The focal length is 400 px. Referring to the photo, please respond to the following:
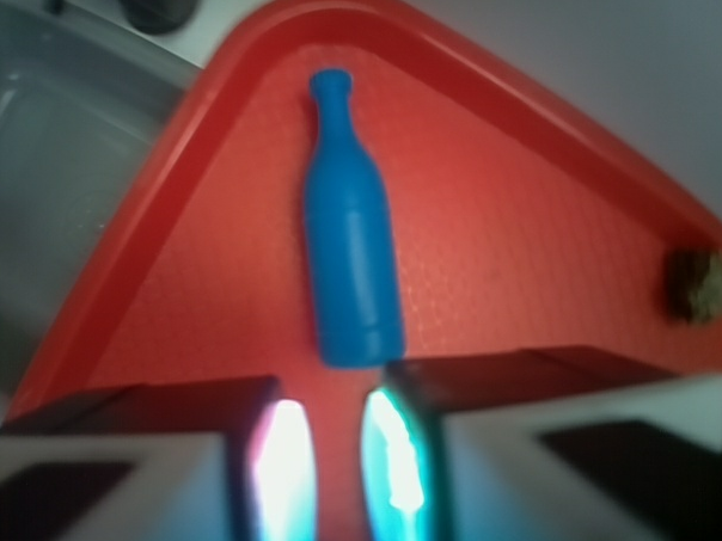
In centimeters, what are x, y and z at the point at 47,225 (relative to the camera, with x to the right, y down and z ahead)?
(-11.7, -1.7, 13.6)

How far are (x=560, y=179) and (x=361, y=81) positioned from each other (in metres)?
0.087

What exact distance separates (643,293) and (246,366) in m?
0.164

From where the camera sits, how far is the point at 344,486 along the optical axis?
0.143 meters

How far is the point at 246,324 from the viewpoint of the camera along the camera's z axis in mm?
140

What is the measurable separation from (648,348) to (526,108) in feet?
0.368

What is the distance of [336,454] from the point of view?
0.143m

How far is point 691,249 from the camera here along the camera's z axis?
159 mm

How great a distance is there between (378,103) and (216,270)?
8.6 cm

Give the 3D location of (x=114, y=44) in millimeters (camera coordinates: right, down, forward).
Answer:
(-95, -87, 140)

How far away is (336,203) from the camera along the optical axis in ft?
0.430

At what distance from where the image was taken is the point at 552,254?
0.157 m

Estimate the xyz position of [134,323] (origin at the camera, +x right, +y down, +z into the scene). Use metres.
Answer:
(-0.081, 0.019, 0.135)

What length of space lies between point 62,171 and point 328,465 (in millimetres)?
148

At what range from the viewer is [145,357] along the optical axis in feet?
0.442

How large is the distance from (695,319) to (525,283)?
0.070 metres

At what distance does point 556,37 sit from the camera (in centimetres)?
14.4

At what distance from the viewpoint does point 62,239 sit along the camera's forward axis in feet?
0.445
